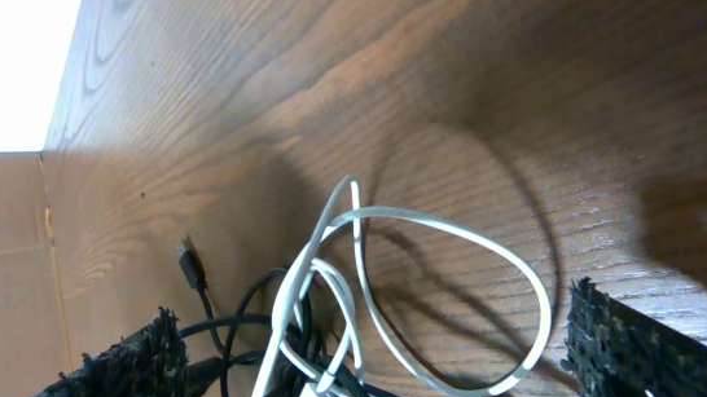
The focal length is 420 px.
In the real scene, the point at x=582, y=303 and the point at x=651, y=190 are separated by 3.8 cm, point to point.
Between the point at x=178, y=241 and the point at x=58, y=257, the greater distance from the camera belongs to the point at x=58, y=257.
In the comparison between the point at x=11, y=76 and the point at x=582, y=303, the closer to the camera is the point at x=582, y=303.
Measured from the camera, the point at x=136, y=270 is 46.6 cm away.
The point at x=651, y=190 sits 10.6 cm from the camera.
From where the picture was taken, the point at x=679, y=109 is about 10.0 cm away.
